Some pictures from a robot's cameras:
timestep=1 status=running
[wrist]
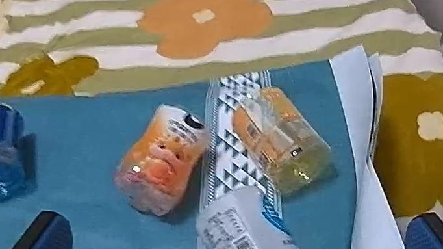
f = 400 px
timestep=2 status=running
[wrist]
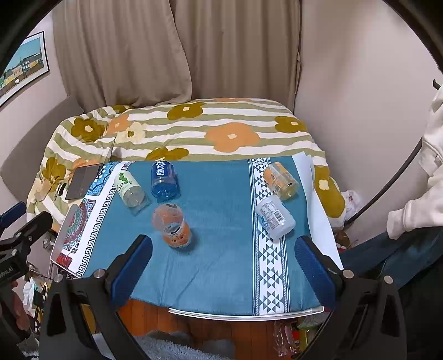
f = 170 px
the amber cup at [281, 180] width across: 6.1 cm
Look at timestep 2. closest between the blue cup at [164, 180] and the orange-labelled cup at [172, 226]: the orange-labelled cup
